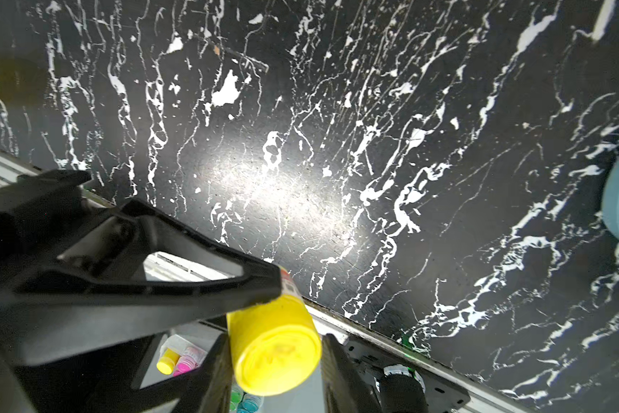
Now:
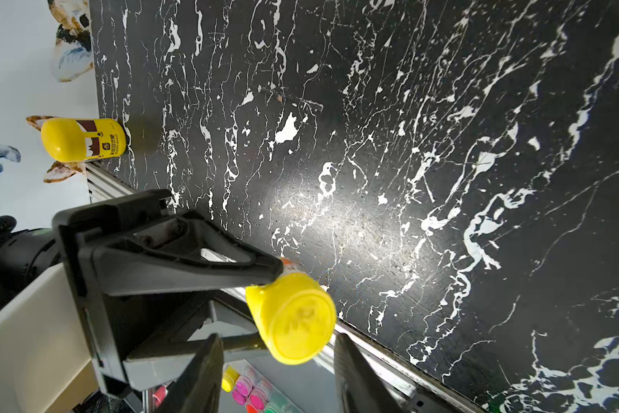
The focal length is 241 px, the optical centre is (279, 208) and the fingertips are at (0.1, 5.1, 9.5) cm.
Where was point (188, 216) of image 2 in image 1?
[131, 210]
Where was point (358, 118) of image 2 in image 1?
[306, 84]
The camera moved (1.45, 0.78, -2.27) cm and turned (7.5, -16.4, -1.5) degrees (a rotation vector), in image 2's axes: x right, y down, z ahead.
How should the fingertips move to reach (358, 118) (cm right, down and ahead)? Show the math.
In image 1: (306, 84)
Lens distortion: small
With the camera's turn undone = (306, 84) rotated by (-7.5, 16.4, 1.5) degrees = (379, 116)
Shift in x = 379 - 358 = 21 px
Pixels from centre = 379 - 279 = 100 px
Depth = (focal length * move right - pixels from centre * move ahead) / shift = (241 * 1.45 - 100 * (-2.27)) / 21 = (349.45 - (-227)) / 21 = 576.45 / 21 = 27.5 cm
Right of the camera ≈ 9.0 cm
Down from the camera ≈ -9.6 cm
Offset = (right, down, depth) - fingertips = (9.0, -9.6, 27.5) - (0.1, 5.1, 9.5) = (8.9, -14.7, 18.0) cm
Between the fingers? no
